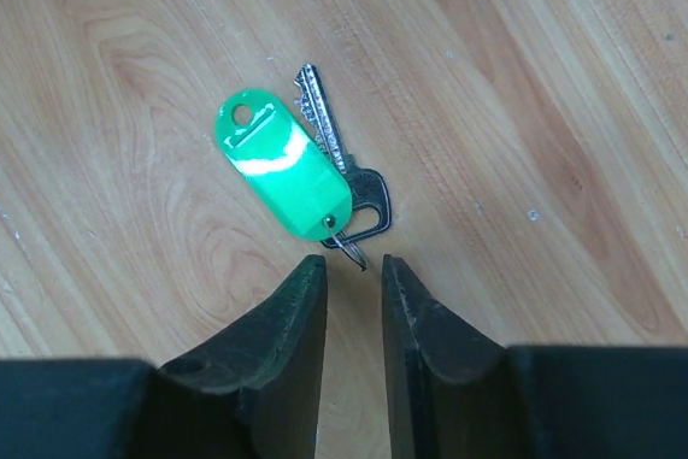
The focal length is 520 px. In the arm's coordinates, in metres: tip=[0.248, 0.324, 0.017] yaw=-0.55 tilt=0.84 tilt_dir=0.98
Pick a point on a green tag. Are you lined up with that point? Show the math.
Green tag: at (272, 152)
Spot straight below the gripper: (334, 270)
Error right in the image ~ -0.017 m
Error up in the image ~ 0.034 m
Image right, in the arm's axes = (cos(yaw), sin(yaw)) = (cos(-0.55), sin(-0.55)) = (0.853, -0.523)
Image up, in the arm's axes = (-sin(yaw), cos(yaw)) = (0.523, 0.853)
Move = error right * image right + error up * image up = -0.017 * (0.853, -0.523) + 0.034 * (0.523, 0.853) = (0.003, 0.038) m
New position = tip + move = (0.248, 0.324) + (0.003, 0.038) = (0.251, 0.362) m
Distance to move = sqrt(0.003**2 + 0.038**2) = 0.038 m
Lined up (within 0.02 m)? 0.038 >= 0.02, so no
